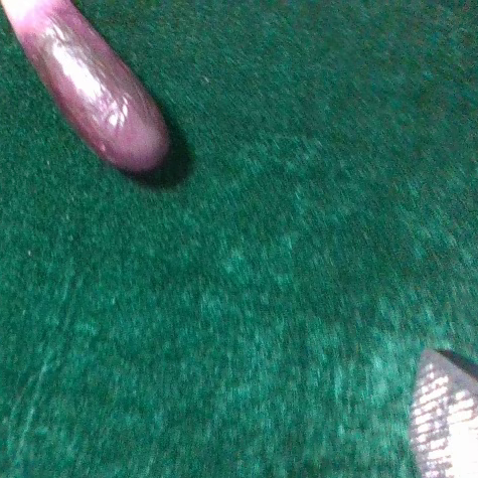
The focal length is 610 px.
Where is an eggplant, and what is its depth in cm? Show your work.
Location: (90, 90)
Endpoints: (55, 101), (117, 55)
Span in the image = √((117 − 55)² + (101 − 55)²) = 77 px
Actual span ≈ 4.0 cm
Distance = focal length × actual span ÷ span in the image = 610 × 4.0 ÷ 77 = 31.7 cm
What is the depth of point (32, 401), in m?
0.33
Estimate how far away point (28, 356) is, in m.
0.34
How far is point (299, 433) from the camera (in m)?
0.33
